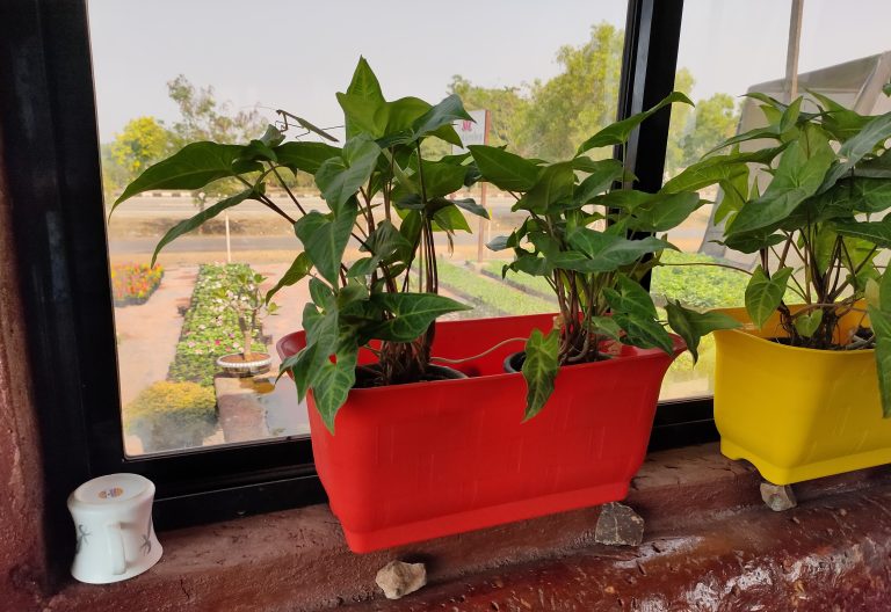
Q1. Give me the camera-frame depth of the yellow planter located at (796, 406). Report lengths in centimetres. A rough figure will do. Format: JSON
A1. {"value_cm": 74}

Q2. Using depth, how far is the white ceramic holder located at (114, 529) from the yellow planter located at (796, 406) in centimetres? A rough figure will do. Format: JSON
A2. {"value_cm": 58}

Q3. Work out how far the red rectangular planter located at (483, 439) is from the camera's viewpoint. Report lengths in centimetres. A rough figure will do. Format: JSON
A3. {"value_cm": 63}

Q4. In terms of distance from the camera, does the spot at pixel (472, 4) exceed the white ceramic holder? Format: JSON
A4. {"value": true}

